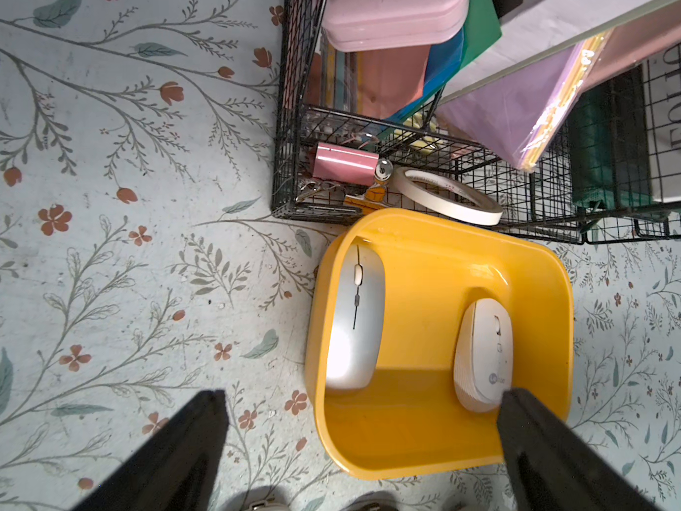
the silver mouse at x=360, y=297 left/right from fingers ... right by 0.002 meters
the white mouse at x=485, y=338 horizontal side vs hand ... right
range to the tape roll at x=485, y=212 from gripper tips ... 0.182 meters
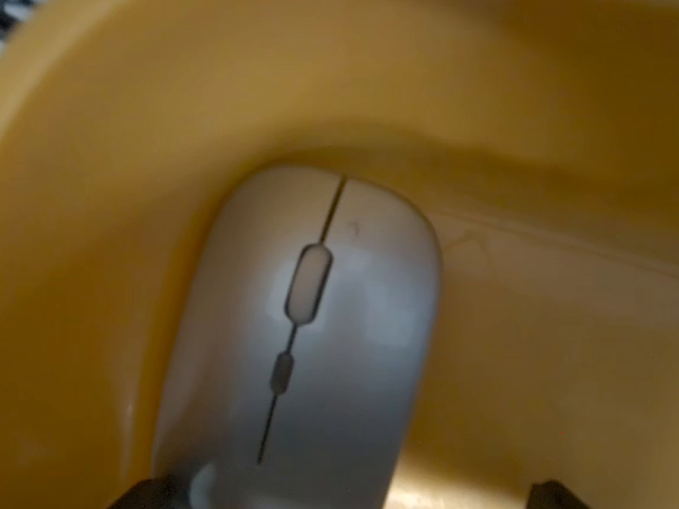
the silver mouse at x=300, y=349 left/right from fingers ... left by 0.012 meters
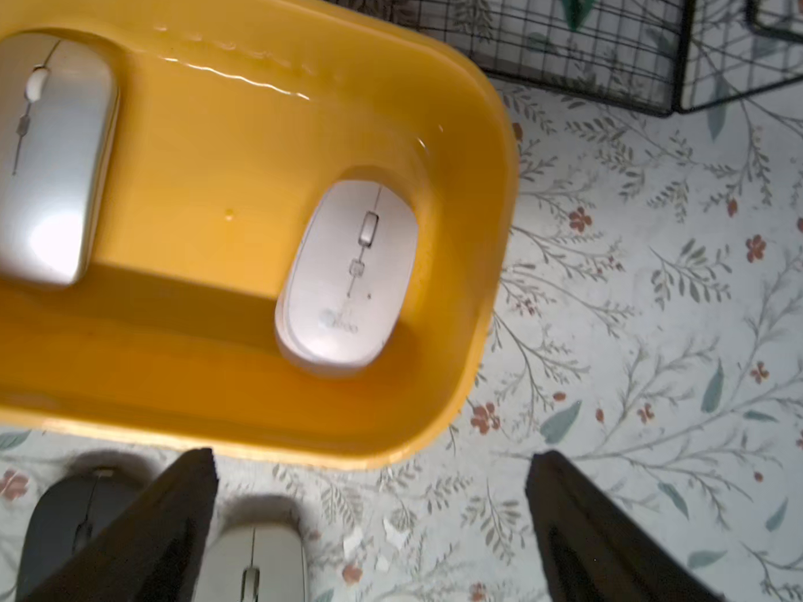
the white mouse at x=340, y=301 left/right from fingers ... left by 0.020 meters
